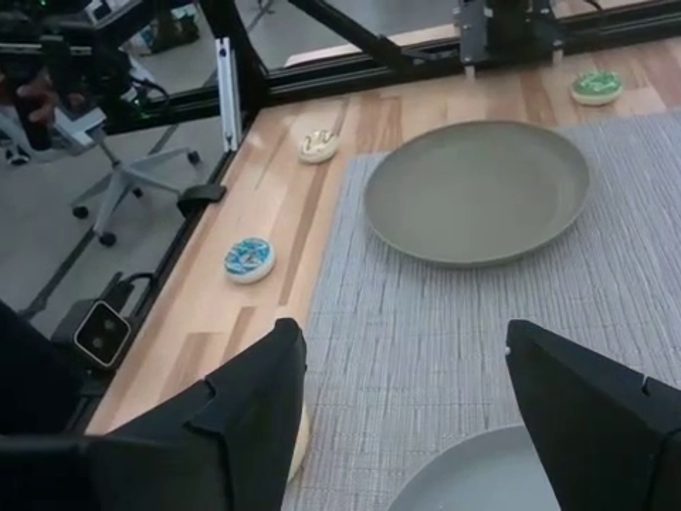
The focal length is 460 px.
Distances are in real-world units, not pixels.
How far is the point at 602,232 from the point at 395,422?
0.222 m

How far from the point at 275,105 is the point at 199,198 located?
0.218m

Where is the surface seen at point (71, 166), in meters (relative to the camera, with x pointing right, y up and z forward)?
(-1.580, 0.522, 2.775)

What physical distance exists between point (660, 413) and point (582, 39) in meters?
0.621

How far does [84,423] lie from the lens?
36.9 centimetres

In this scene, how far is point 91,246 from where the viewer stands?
2.129 metres

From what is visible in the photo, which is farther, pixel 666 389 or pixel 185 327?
pixel 185 327

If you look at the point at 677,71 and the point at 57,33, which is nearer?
the point at 677,71

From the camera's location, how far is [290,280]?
1.364 feet

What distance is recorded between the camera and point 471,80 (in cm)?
58.1

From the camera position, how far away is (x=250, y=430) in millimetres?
69

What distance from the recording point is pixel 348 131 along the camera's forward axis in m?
0.575

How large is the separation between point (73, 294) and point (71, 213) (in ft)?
2.183

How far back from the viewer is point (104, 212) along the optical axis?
217.6 centimetres

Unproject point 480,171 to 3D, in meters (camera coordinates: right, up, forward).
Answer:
(0.134, 0.081, 0.434)

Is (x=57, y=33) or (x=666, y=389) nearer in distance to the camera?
(x=666, y=389)

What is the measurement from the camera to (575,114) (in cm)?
47.2
